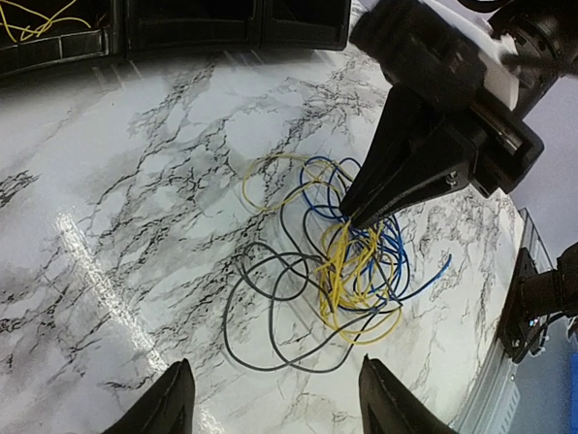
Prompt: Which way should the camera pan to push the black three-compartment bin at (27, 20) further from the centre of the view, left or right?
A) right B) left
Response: A

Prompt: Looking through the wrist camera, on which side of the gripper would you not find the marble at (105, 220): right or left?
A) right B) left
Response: A

